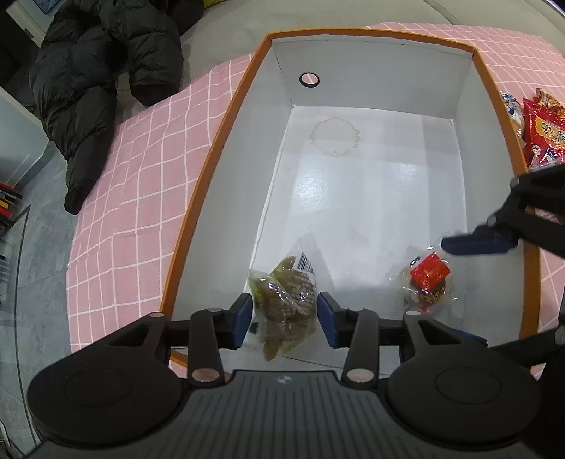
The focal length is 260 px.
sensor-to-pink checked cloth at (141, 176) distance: 12.9 inches
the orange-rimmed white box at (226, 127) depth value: 6.9 inches
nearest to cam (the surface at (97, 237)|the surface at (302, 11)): the surface at (97, 237)
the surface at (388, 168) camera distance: 9.9 inches
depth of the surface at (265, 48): 8.2 inches
